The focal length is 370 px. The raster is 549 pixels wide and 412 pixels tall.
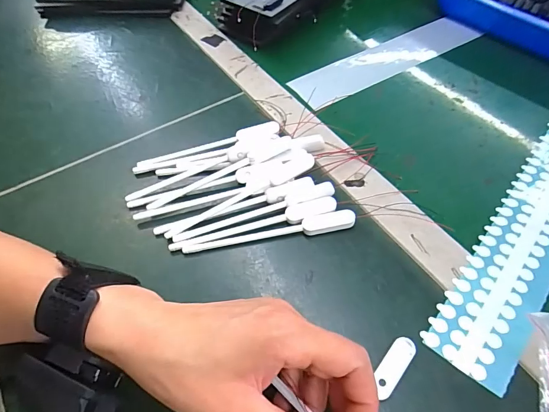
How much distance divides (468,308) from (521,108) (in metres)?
0.267

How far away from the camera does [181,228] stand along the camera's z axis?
320 millimetres

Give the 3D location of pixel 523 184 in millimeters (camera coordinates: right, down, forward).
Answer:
(231, -20, 346)

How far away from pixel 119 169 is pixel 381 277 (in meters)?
0.264

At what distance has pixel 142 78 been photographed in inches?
17.89

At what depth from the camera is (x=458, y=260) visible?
0.299 m

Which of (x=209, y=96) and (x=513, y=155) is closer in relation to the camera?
(x=513, y=155)

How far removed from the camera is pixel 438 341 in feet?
0.860

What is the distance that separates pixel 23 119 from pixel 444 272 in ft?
1.515

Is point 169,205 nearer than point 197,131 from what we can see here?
Yes

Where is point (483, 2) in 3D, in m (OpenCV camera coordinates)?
(0.263, -0.256, 0.470)

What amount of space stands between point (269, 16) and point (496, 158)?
299mm

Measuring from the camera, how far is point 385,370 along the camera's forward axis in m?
0.250

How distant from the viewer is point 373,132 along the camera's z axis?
15.02 inches

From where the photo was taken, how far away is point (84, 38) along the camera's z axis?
51.2 cm

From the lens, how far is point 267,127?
0.377 metres

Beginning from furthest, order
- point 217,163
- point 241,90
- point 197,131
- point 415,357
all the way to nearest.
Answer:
point 241,90 > point 197,131 > point 217,163 > point 415,357

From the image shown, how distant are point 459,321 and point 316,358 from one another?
140 millimetres

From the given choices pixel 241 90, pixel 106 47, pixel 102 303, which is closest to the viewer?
pixel 102 303

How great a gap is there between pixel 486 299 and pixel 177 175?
27.9cm

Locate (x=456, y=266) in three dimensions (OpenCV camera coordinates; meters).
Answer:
(0.144, 0.048, 0.296)

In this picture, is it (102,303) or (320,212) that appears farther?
(320,212)

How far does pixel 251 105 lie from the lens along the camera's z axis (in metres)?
0.415
